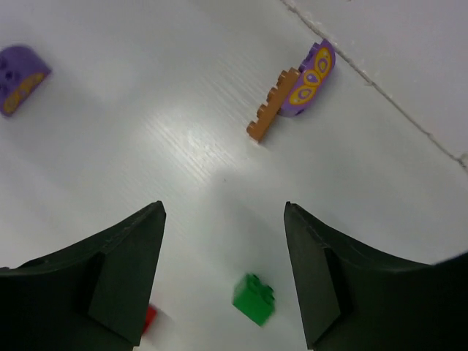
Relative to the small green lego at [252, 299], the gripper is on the left.
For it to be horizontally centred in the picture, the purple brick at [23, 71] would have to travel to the right.
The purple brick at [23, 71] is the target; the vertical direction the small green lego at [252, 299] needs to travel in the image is up.
